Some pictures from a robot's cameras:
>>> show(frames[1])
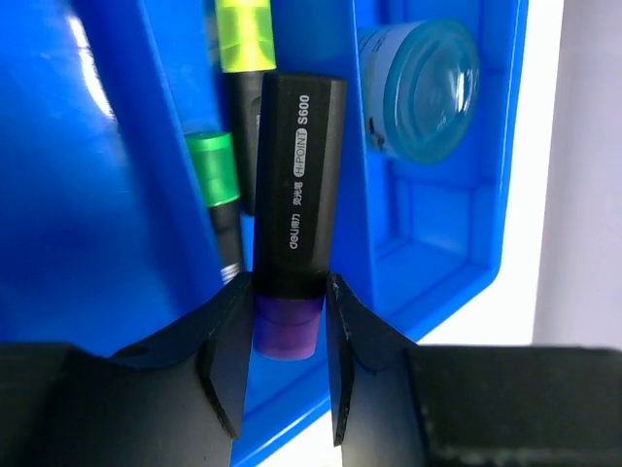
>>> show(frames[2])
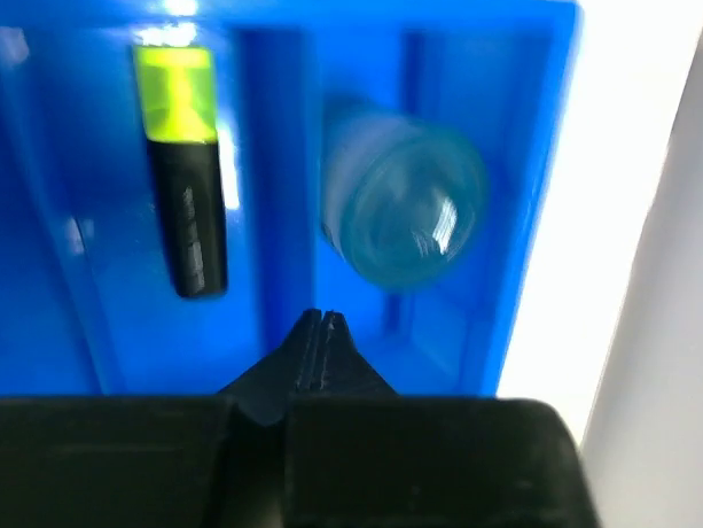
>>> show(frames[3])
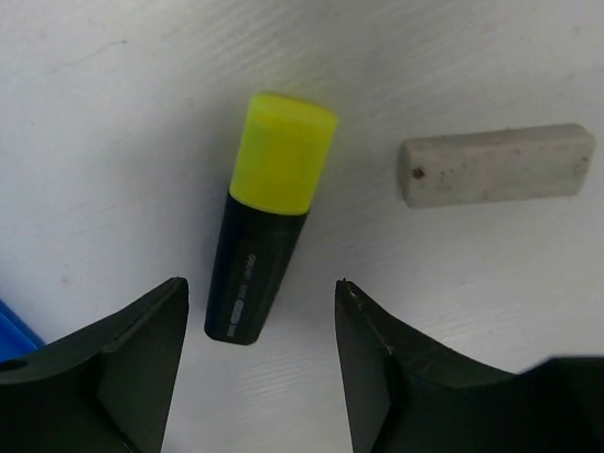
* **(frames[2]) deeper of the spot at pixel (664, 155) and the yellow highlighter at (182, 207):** spot at pixel (664, 155)
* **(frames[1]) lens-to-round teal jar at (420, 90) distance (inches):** 7
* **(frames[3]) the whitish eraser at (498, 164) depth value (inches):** 5
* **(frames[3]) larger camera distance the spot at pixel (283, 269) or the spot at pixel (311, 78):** spot at pixel (283, 269)
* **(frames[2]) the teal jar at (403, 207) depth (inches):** 6
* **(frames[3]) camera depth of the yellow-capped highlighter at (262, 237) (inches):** 6
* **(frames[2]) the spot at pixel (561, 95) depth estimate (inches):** 6
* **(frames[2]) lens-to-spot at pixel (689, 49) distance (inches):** 12
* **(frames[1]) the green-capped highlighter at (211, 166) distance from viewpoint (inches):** 7
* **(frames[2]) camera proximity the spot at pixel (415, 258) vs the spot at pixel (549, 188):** spot at pixel (415, 258)
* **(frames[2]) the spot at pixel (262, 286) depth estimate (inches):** 9
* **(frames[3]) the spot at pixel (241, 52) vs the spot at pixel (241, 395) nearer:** spot at pixel (241, 52)
